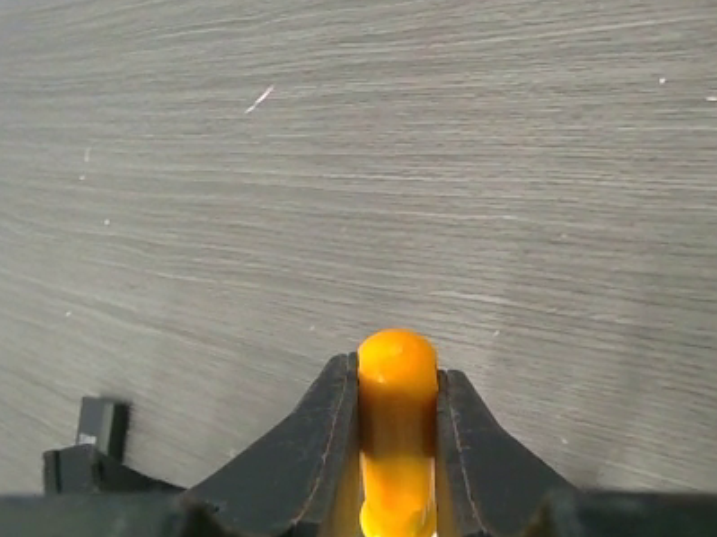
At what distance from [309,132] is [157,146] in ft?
0.463

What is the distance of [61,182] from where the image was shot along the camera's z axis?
55.7 cm

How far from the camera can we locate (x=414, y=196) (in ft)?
1.099

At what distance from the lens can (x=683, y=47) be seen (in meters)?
0.263

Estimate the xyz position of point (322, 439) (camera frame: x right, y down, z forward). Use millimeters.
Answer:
(-5, 24, 98)

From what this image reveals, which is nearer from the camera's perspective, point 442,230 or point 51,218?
point 442,230

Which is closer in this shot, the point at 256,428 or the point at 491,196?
the point at 491,196

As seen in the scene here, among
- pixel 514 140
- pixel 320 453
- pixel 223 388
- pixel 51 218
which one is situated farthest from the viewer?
pixel 51 218

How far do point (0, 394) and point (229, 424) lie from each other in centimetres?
26.9

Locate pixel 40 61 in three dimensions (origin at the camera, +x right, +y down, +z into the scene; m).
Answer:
(-0.267, -0.174, 0.617)

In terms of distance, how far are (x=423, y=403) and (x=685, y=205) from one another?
0.168 meters

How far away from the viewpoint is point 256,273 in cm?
39.6

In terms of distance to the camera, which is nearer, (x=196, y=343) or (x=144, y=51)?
(x=196, y=343)

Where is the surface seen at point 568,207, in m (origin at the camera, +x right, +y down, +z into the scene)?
(0.086, -0.025, 0.282)

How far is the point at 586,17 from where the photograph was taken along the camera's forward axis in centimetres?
29.2

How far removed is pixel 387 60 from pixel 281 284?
0.424ft

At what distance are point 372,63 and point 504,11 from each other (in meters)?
0.076

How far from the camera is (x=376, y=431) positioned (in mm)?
138

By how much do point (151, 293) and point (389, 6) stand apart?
0.751ft

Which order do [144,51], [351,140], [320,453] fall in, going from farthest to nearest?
1. [144,51]
2. [351,140]
3. [320,453]

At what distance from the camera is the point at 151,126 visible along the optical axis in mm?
489

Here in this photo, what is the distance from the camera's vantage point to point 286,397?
14.39 inches

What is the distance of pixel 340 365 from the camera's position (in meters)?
0.138
